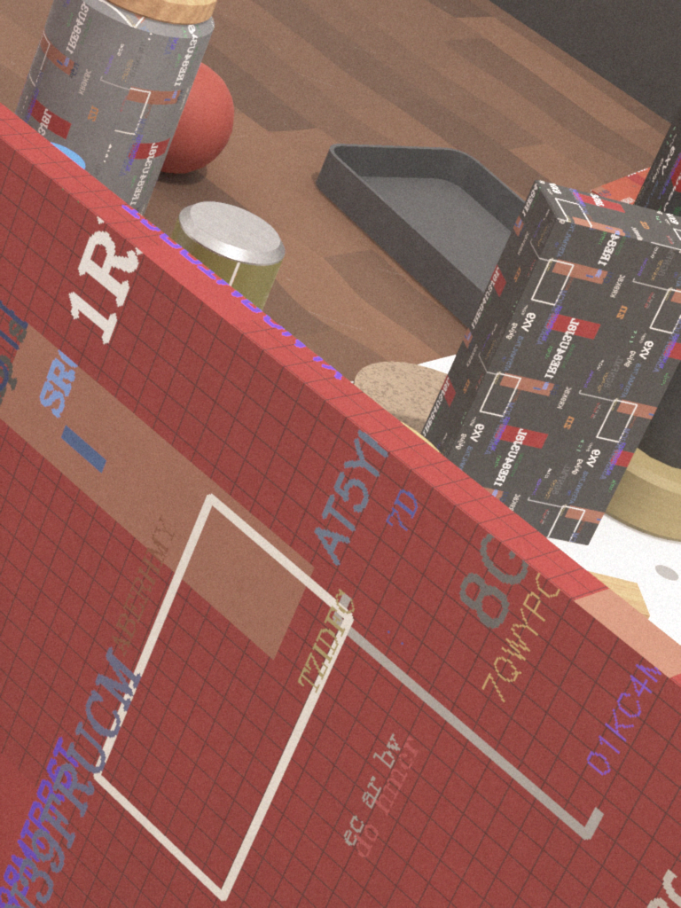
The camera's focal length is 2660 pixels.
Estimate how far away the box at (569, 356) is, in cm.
137.6
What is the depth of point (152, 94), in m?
1.452
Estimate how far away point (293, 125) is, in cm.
175.1
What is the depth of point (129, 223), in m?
0.933
